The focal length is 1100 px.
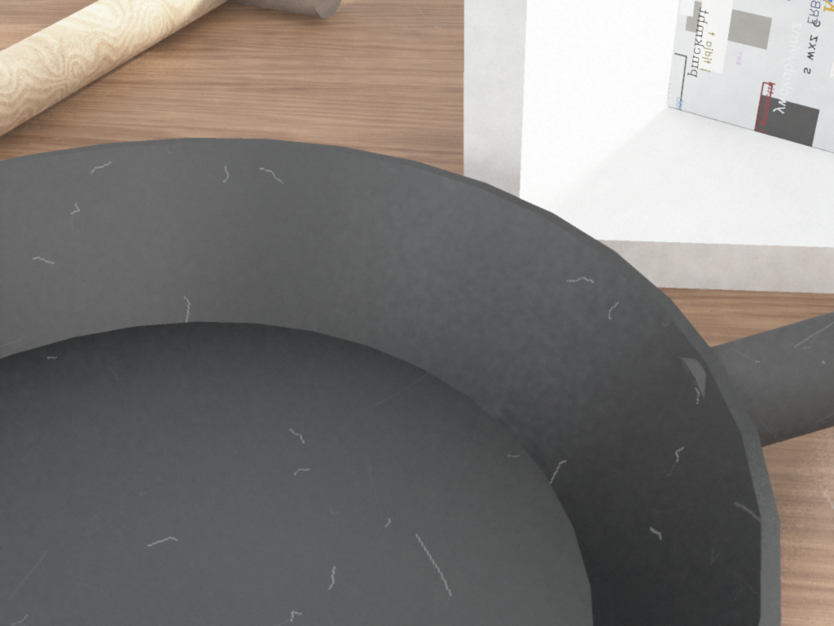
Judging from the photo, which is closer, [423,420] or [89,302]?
[423,420]

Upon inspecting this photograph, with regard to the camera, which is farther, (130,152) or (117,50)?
(117,50)

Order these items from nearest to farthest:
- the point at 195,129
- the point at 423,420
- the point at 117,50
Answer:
the point at 423,420 → the point at 195,129 → the point at 117,50

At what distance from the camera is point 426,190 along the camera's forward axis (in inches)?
10.91

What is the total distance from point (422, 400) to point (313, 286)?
0.046 m

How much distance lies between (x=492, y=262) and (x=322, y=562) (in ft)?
0.274

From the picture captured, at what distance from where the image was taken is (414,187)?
0.279 meters

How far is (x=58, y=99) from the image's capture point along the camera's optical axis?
0.408 m

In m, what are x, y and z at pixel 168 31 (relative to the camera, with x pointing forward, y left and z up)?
(0.454, 0.102, 0.116)

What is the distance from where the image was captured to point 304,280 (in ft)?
0.957

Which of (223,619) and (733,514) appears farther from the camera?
(223,619)

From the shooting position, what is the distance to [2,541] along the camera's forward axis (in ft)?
0.772

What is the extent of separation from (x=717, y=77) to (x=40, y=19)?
0.299 metres

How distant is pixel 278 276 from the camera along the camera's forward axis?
11.54 inches

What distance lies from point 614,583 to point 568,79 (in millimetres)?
220

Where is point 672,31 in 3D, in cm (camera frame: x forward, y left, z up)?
(42.1, -9.7, 10.7)

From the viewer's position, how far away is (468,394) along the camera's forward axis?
0.270 m

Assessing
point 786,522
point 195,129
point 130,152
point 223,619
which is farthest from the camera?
point 195,129

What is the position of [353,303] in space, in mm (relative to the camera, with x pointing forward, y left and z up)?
(288, 17, 2)

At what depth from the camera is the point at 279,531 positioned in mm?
236

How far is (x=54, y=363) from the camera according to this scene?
0.284 meters

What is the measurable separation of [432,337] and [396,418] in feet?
0.081

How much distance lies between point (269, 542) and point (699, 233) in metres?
0.149
